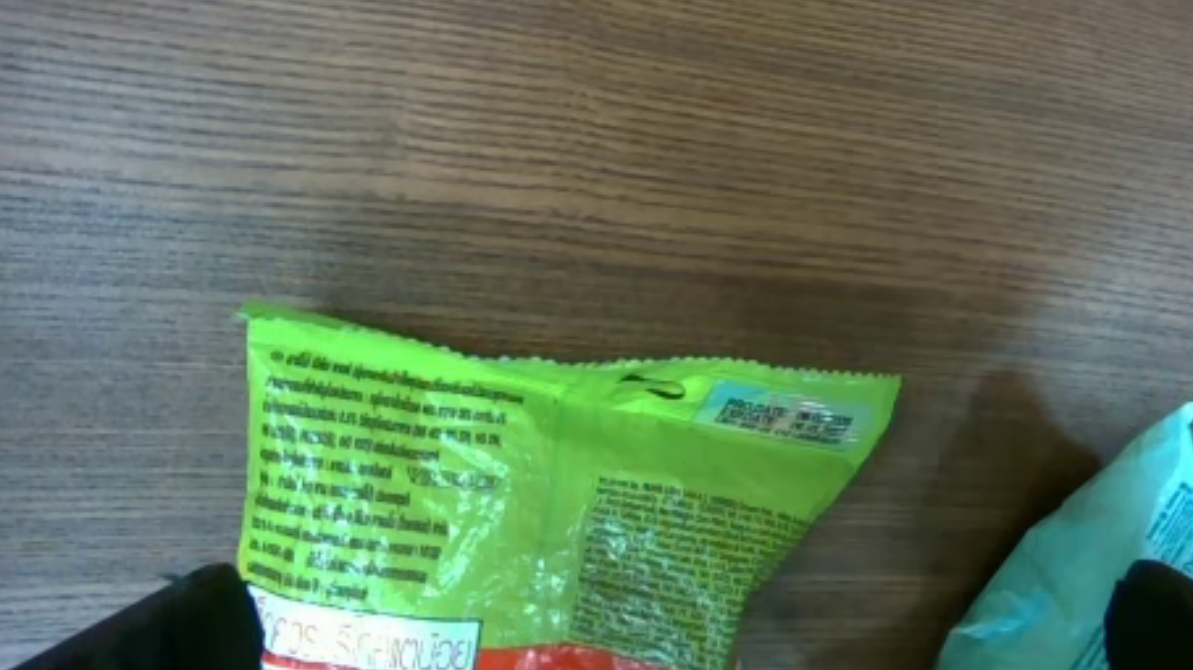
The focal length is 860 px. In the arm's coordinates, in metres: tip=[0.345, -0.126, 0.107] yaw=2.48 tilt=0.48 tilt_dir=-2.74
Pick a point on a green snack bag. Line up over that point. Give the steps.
Green snack bag: at (524, 518)
Spot straight below the gripper: (579, 449)
Gap right in the image ≈ -0.012 m
Gap up in the image ≈ -0.014 m
Image right, in the arm's axes = (cos(yaw), sin(yaw)) = (cos(2.48), sin(2.48)) = (-0.789, 0.614)
Image up, in the arm's axes = (-sin(yaw), cos(yaw)) = (-0.614, -0.789)
Move = gap right × image right + gap up × image up = -0.012 × (-0.789, 0.614) + (-0.014) × (-0.614, -0.789) = (0.018, 0.004) m
New position = tip + move = (0.345, -0.126) + (0.018, 0.004) = (0.363, -0.122) m
Distance to move = √(0.018² + 0.004²) = 0.018 m
Already lined up (within 0.02 m)? 0.018 < 0.02, so yes
